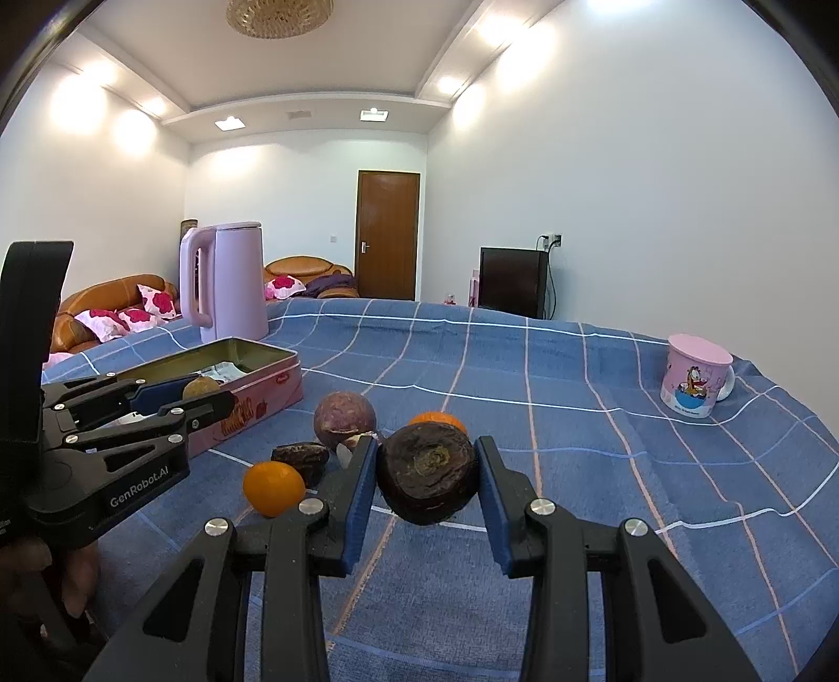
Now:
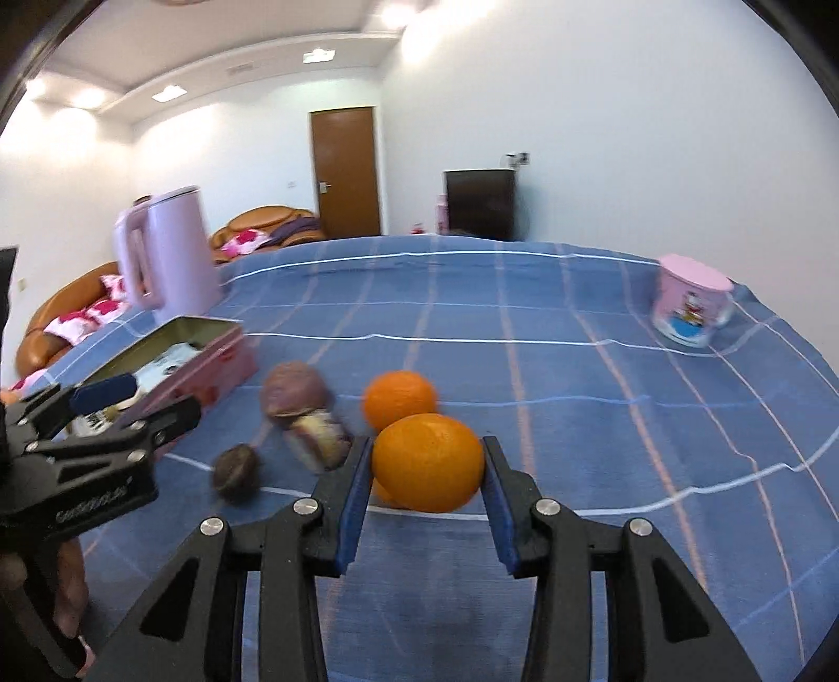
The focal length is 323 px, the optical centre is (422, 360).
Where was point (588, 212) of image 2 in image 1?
[613, 296]
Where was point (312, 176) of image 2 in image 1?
[354, 233]
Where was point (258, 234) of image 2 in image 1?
[295, 282]
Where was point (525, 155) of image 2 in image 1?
[558, 237]
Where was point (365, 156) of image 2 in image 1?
[407, 222]
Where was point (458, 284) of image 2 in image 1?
[488, 352]
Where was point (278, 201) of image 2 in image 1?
[318, 253]
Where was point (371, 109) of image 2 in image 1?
[417, 176]
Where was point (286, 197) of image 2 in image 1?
[327, 251]
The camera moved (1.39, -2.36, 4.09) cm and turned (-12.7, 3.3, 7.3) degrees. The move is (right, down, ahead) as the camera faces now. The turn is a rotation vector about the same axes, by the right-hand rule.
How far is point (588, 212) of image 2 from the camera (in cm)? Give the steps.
Same point in image 1: (613, 296)
Lens distortion: too large to triangulate
Depth by eye ≈ 114.3 cm
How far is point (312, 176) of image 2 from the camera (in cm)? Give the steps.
Same point in image 1: (354, 233)
Lens distortion: too large to triangulate
Depth by eye ≈ 353.6 cm
